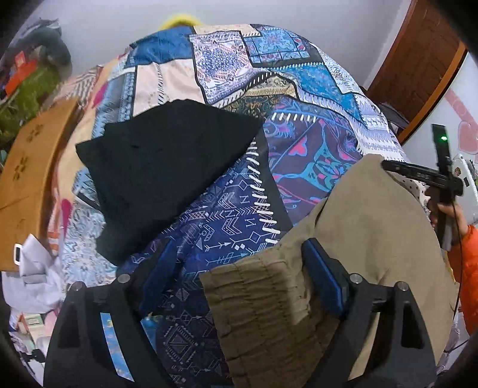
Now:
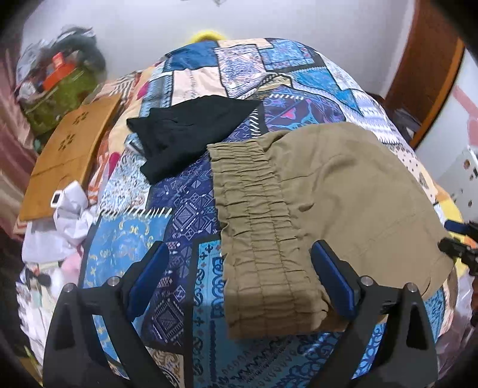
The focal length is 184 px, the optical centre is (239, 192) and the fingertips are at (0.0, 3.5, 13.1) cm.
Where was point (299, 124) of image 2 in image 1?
[313, 164]
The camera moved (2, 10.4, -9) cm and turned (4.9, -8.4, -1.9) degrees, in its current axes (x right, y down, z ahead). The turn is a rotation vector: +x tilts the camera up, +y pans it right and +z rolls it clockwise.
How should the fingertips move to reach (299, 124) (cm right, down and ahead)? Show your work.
In image 1: (313, 164)
Lens distortion: too large to triangulate
Estimated depth ≈ 28.9 cm
Right of the camera ≈ 10.2 cm
Down from the camera ≈ -11.8 cm
Offset = (right, down, depth) - fingertips = (10.2, -11.8, 28.9) - (0.0, 3.5, 13.1) = (10.2, -15.3, 15.8) cm
If I closed now, would that point be between the fingertips? no
